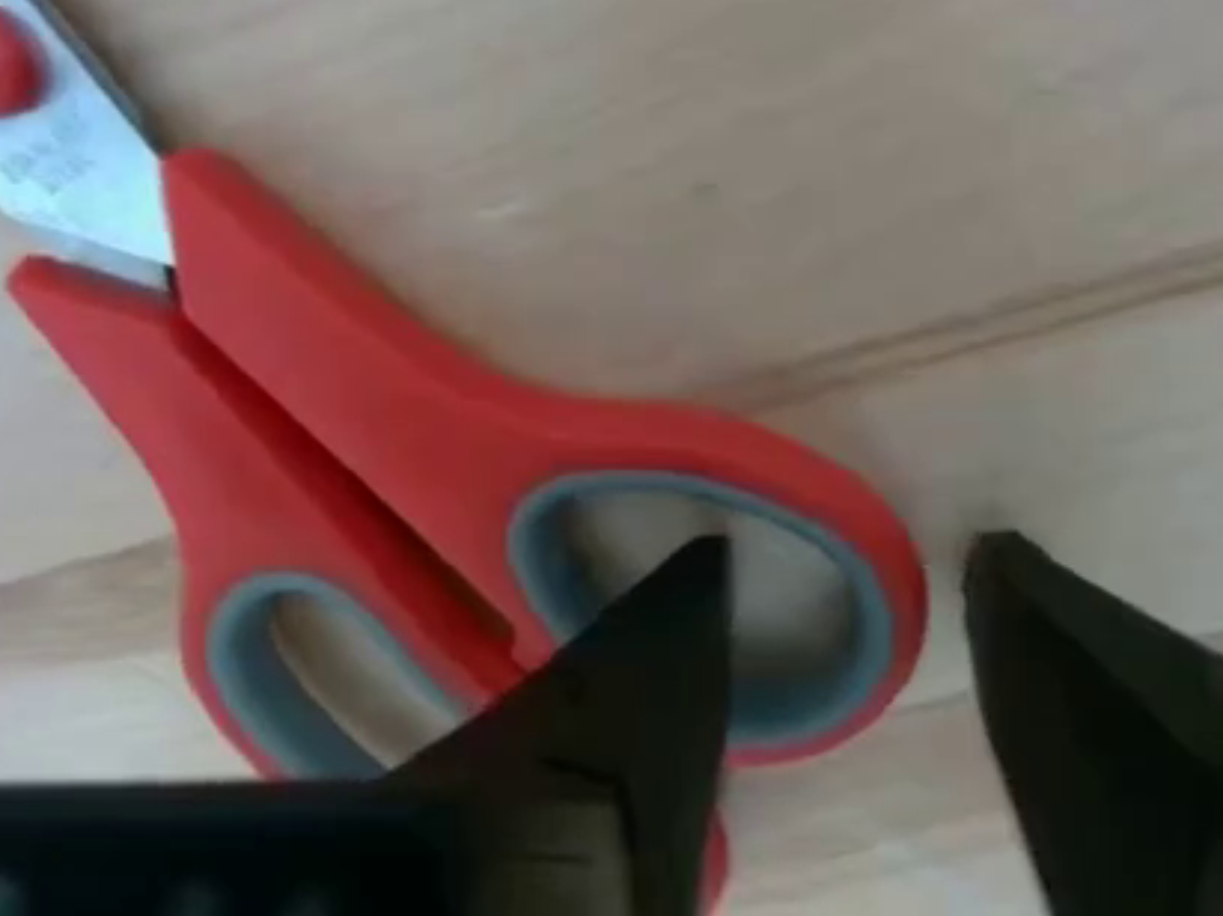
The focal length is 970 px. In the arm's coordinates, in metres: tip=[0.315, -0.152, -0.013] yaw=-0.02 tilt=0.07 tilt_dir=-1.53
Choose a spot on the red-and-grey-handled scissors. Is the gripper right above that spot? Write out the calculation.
Red-and-grey-handled scissors: pixel (367, 471)
Going straight down, the gripper lands at: (837, 564)
Error right in the picture: about -0.047 m
Error up in the picture: about 0.018 m
Picture right, in the arm's axes = (cos(yaw), sin(yaw)) = (cos(-0.02), sin(-0.02)) = (1.000, -0.020)
Picture up, in the arm's axes = (-sin(yaw), cos(yaw)) = (0.020, 1.000)
Move = error right * picture right + error up * picture up = -0.047 * (1.000, -0.020) + 0.018 * (0.020, 1.000) = (-0.047, 0.019) m
Goal = tip + move = (0.315, -0.152) + (-0.047, 0.019) = (0.268, -0.133) m
Length of the move = sqrt((-0.047)^2 + 0.019^2) = 0.051 m
Lined up (within 0.02 m)? 0.051 >= 0.02, so no
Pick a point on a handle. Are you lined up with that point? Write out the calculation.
Handle: pixel (281, 524)
Going straight down, the gripper lands at: (837, 564)
Error right in the picture: about -0.056 m
Error up in the picture: about 0.012 m
Picture right, in the arm's axes = (cos(yaw), sin(yaw)) = (cos(-0.02), sin(-0.02)) = (1.000, -0.020)
Picture up, in the arm's axes = (-sin(yaw), cos(yaw)) = (0.020, 1.000)
Move = error right * picture right + error up * picture up = -0.056 * (1.000, -0.020) + 0.012 * (0.020, 1.000) = (-0.056, 0.013) m
Goal = tip + move = (0.315, -0.152) + (-0.056, 0.013) = (0.259, -0.139) m
Length of the move = sqrt((-0.056)^2 + 0.013^2) = 0.057 m
Lined up (within 0.02 m)? 0.057 >= 0.02, so no
